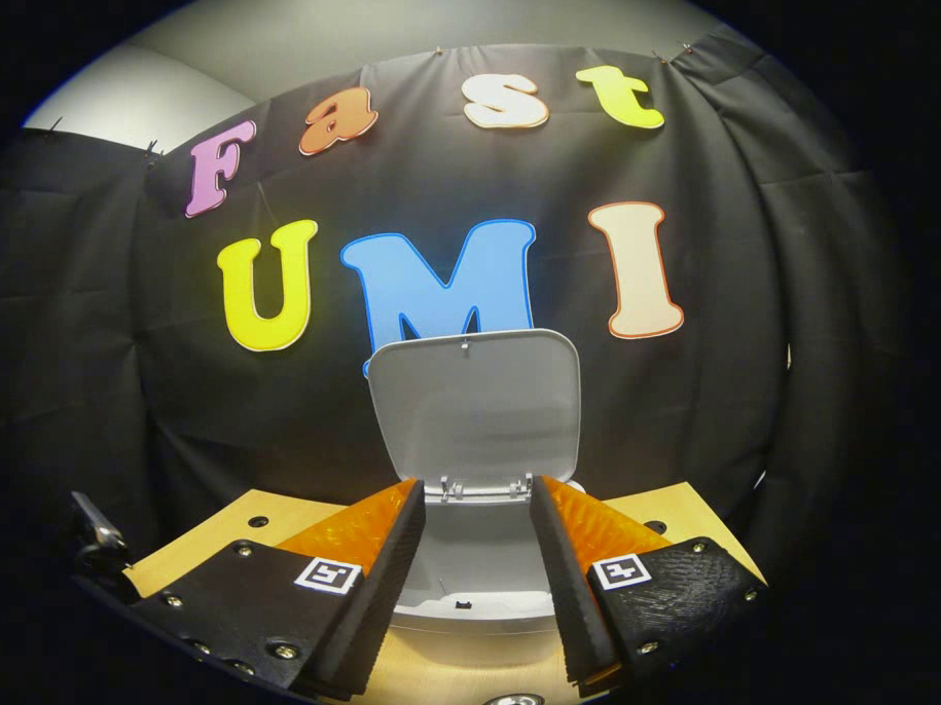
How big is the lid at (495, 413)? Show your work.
Physical size: about 18.3 cm
Edge pixels: (380, 422), (579, 408)
Size in pixels = sqrt((579 - 380)^2 + (422 - 408)^2) = 199 px
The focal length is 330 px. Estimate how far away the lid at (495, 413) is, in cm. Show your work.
Distance = focal length * physical size / size in pixels = 330 * 18.3 / 199 = 30.3 cm
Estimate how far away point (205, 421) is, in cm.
61.2
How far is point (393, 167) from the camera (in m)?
0.535
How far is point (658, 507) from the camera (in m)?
0.542
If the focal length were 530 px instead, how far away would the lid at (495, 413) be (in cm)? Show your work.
Distance = focal length * physical size / size in pixels = 530 * 18.3 / 199 = 48.7 cm
